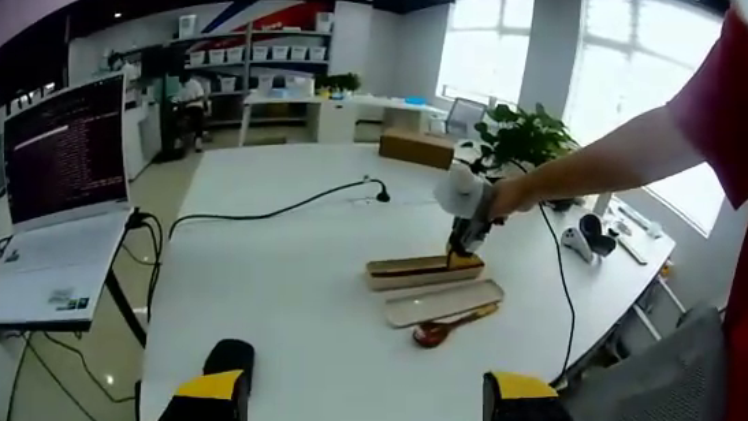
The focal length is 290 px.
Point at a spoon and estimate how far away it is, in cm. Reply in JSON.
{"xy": [431, 335], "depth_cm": 39.5}
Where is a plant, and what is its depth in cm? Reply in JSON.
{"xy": [533, 138], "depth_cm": 98.9}
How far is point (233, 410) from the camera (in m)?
0.08
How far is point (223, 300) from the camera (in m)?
0.41
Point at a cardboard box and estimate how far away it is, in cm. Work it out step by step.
Position in the image: (404, 145)
Endpoints: (380, 140), (452, 155)
Span in pixels = sqrt((452 - 380)**2 + (155 - 140)**2) = 74 px
Physical span ~ 30.0 cm
Depth = focal length * physical span / span in pixels = 290 * 30.0 / 74 = 117.6 cm
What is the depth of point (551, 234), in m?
0.77
